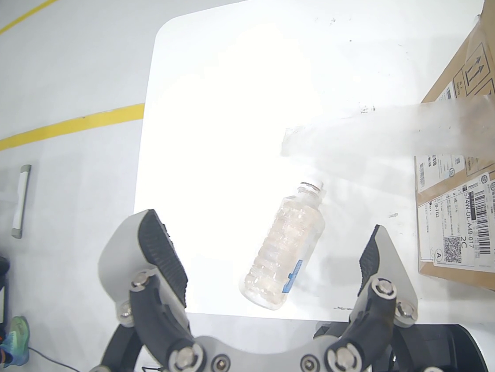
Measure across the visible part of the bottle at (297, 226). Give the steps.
Physical size: about 17.0 cm
Opposite edges: (259, 305), (319, 182)
Size in the image = sqrt((319 - 259)^2 + (305 - 182)^2) = 137 px
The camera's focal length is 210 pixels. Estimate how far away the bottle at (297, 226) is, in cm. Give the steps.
Depth = focal length * physical size / size in the image = 210 * 17.0 / 137 = 26.1 cm
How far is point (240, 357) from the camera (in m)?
0.060
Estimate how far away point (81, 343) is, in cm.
102.0
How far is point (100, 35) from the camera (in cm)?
131.7
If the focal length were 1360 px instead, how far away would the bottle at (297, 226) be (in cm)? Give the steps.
Depth = focal length * physical size / size in the image = 1360 * 17.0 / 137 = 168.8 cm
